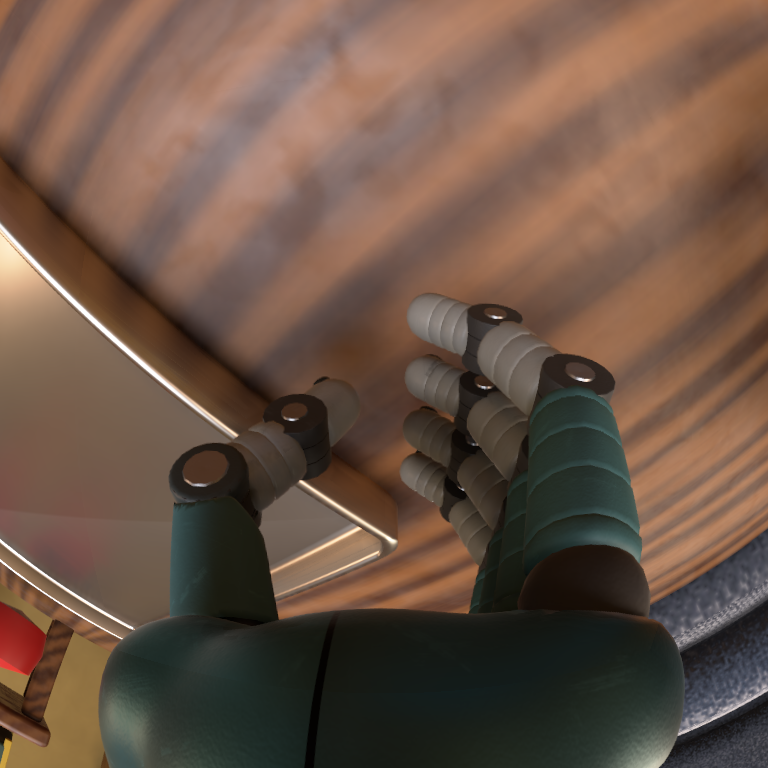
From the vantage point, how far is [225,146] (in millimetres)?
125

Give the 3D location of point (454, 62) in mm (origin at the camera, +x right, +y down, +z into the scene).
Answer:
(26, -116, 108)

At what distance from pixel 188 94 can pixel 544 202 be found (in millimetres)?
148

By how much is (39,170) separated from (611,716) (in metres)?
0.25

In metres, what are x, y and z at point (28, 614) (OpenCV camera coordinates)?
(-2.676, 1.735, 1.723)

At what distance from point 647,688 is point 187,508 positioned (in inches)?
3.77

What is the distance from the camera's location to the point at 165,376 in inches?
5.69

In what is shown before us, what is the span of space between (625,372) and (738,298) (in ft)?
0.28

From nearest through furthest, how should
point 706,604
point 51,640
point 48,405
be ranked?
point 48,405 → point 706,604 → point 51,640

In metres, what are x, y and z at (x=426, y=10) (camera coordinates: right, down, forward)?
(0.015, -0.135, 0.096)

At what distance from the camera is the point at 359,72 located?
4.37 inches

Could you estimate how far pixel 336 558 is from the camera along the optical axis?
0.23 metres

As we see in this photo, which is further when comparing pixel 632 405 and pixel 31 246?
pixel 632 405

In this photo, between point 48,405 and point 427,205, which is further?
point 48,405

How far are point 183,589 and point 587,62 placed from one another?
209mm

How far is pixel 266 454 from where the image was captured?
106mm

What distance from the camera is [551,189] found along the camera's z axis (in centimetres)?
13.3

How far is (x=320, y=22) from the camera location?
99 mm

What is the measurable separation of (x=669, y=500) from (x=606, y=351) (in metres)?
0.17

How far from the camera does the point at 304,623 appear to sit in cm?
3.6

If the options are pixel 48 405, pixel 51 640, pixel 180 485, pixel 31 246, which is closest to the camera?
pixel 180 485

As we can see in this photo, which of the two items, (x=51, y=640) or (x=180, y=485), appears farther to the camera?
(x=51, y=640)

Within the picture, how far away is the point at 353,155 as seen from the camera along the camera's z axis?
129 mm
